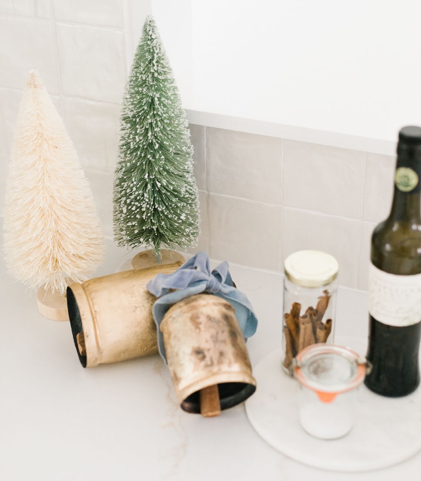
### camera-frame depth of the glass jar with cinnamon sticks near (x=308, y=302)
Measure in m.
1.055 meters

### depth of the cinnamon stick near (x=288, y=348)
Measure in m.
1.063 meters

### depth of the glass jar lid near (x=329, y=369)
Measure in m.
0.967 meters

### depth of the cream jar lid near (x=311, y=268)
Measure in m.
0.997 meters

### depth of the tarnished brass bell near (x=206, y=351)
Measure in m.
0.975 meters

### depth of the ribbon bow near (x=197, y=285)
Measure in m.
1.040 meters

